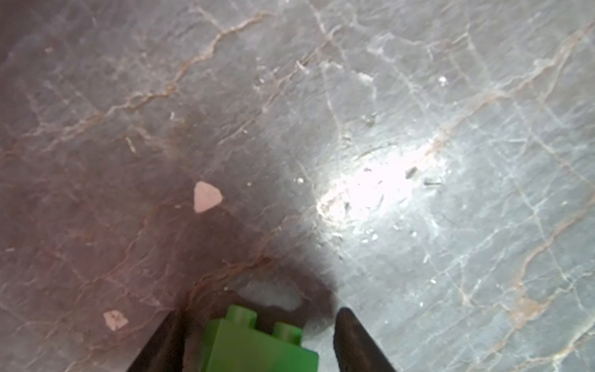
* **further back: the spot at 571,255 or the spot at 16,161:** The spot at 571,255.
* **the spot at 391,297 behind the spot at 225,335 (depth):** 26 millimeters.
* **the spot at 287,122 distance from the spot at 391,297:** 66 millimeters.
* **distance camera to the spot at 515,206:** 106 millimeters.
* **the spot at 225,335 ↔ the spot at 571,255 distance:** 117 millimeters.
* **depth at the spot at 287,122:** 83 millimeters.
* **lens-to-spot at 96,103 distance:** 72 millimeters.
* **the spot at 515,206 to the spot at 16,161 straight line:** 148 millimeters.
